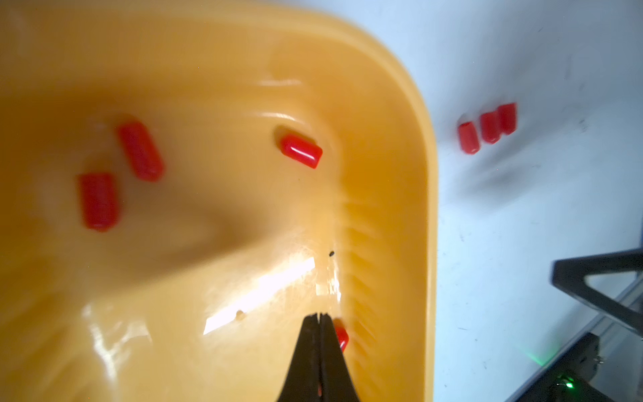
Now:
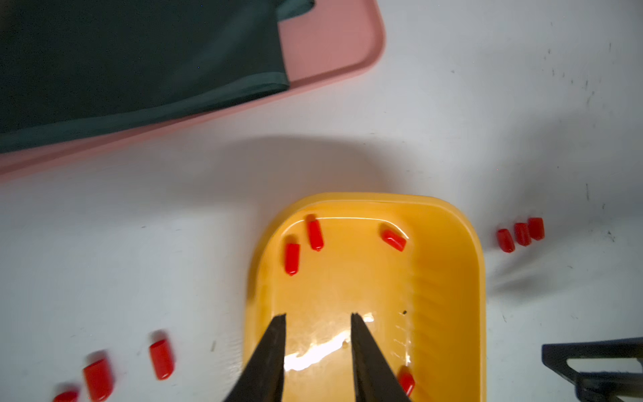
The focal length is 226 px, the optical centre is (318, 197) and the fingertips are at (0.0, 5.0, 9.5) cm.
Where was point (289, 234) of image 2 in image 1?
[83, 156]
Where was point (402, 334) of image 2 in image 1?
[329, 283]
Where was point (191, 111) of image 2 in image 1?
out of view
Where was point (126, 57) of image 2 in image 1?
out of view
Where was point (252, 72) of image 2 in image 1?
out of view
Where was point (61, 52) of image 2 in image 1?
out of view
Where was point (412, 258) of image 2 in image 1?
[336, 175]
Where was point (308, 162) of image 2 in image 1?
out of view
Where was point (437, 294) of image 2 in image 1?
[371, 224]
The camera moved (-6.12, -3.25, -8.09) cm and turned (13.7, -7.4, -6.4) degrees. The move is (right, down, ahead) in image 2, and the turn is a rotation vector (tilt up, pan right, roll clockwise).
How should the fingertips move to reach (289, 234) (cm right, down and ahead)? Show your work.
Same point in image 1: (83, 156)
Lens distortion: small
With the camera's turn undone = (83, 156) rotated by (-13.7, 7.4, 6.4) degrees = (144, 191)
Parallax in x = 144 - 289 = -145 px
Pixels from centre = 144 - 318 = -174 px
Depth = (focal length * move right - pixels from centre * move ahead) / parallax = (226 * (-6.12) - (-174) * (-8.09)) / (-145) = (-1383.12 - 1407.66) / (-145) = -2790.78 / (-145) = 19.2 cm
Right of the camera = (x - centre x) * depth / focal length = (289 - 318) * 19.2 / 226 = -2.5 cm
Down from the camera = (y - centre y) * depth / focal length = (234 - 197) * 19.2 / 226 = 3.1 cm
Offset = (right, down, depth) - fingertips = (-2.5, 3.1, 19.2) - (0.0, 5.0, 9.5) = (-2.5, -1.9, 9.7) cm
Would the fingertips close on that exact spot? no
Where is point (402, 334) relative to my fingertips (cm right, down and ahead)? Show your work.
Same point in image 1: (329, 283)
Lens distortion: small
With the camera's turn undone = (329, 283) rotated by (-13.7, 7.4, 6.4) degrees = (348, 357)
Parallax in x = 348 - 402 = -54 px
Pixels from centre = 348 - 318 = 30 px
Depth = (focal length * move right - pixels from centre * move ahead) / parallax = (226 * (-6.12) - 30 * (-8.09)) / (-54) = (-1383.12 - (-242.7)) / (-54) = -1140.42 / (-54) = 21.1 cm
Right of the camera ≈ 7.9 cm
Down from the camera ≈ 12.1 cm
Offset = (right, down, depth) - fingertips = (7.9, 12.1, 21.1) - (0.0, 5.0, 9.5) = (7.9, 7.1, 11.6) cm
Would the fingertips close on that exact spot? no
